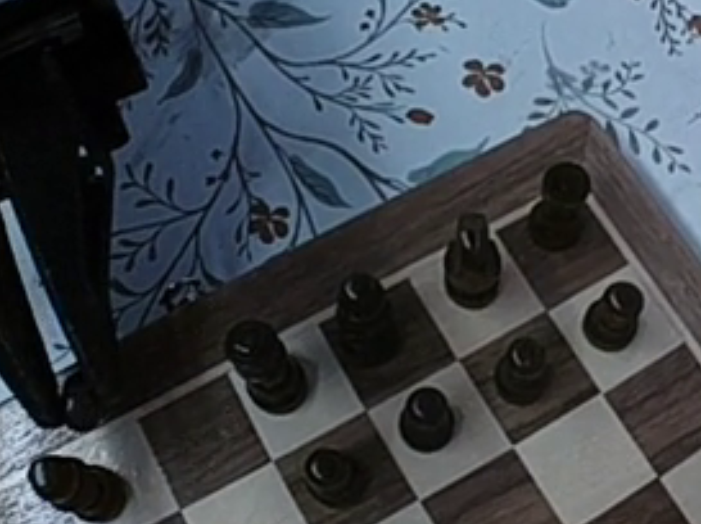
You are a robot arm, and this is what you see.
Q1. Which lies at a shorter distance from the camera: the spot at pixel (x=98, y=137) or the spot at pixel (x=540, y=55)? Reply in plain English.
A1. The spot at pixel (x=98, y=137).

Q2. how far away is the spot at pixel (x=684, y=458) from the spot at pixel (x=273, y=44)
(in cm) Reply in plain English.
A2. About 21.1cm.

Q3. Please compare the spot at pixel (x=684, y=458) and the spot at pixel (x=273, y=44) and say which is nearer to the camera. Reply in plain English.
A3. Closer: the spot at pixel (x=684, y=458)

Q4. Does the gap between the lens and the spot at pixel (x=625, y=461) exceed 10cm? Answer yes or no.
A4. Yes

Q5. Depth estimate for the spot at pixel (x=581, y=378), please. (in cm) Reply in plain English.
A5. About 24.6cm.

Q6. Checking: how far is the spot at pixel (x=563, y=337) from my camera right now in cm? Reply in plain English.
A6. Approximately 25.2cm.

Q7. Distance of the spot at pixel (x=563, y=337) relative to the spot at pixel (x=581, y=378) in cm? Reply in plain English.
A7. 1.4cm

